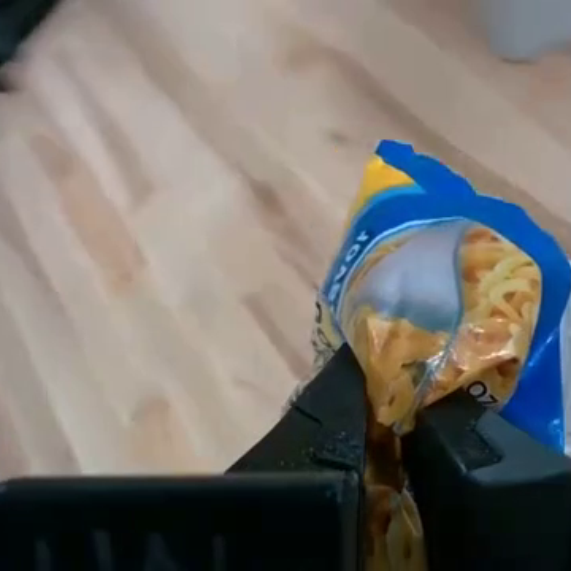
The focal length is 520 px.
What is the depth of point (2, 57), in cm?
21.4
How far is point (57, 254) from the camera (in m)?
0.445
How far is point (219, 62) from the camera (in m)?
0.430
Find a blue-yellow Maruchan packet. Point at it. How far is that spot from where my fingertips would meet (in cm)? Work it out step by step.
Where the fingertips would meet: pixel (385, 373), depth: about 10.9 cm
Blue-yellow Maruchan packet: pixel (444, 291), depth: about 9.0 cm
Ahead = object depth - fingertip depth = 9.0 - 10.9 = -1.9 cm
Right of the fingertips: about 0.8 cm
Down from the fingertips: about -1.7 cm
Distance = sqrt(ahead^2 + right^2 + down^2) = sqrt((-1.9)^2 + 0.8^2 + (-1.7)^2) = 2.7 cm
